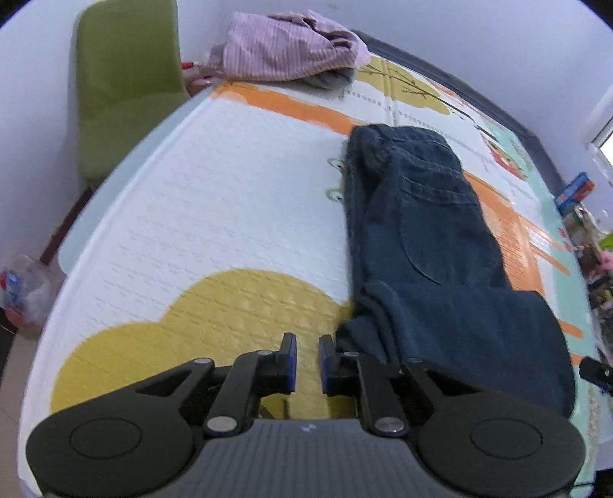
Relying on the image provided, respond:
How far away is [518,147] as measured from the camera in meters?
0.676

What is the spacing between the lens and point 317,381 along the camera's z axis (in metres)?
0.210

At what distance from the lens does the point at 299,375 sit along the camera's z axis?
0.209m

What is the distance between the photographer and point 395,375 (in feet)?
0.278

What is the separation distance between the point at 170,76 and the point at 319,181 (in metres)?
0.936

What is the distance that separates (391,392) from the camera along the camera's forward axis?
7.1cm

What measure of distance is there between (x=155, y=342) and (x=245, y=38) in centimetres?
50.6

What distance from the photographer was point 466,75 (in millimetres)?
1212

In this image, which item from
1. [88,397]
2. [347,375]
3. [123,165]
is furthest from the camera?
[123,165]

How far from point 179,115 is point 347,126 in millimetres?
251

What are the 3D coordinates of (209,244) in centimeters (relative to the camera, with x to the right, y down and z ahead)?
(-8.5, -2.3, 24.4)

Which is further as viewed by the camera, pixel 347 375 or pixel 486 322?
pixel 486 322

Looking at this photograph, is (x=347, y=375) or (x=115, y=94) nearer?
(x=347, y=375)

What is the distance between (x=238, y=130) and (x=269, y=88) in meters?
0.145

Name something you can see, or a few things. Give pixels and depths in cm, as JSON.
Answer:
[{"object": "patterned play mat", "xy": [215, 215], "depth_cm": 26.1}, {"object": "green chair", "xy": [123, 81], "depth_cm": 71.2}]

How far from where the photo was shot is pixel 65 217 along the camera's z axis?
2.764 feet

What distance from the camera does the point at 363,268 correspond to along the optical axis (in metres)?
0.252

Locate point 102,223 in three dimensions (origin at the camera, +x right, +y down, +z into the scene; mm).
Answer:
(-198, -46, 225)
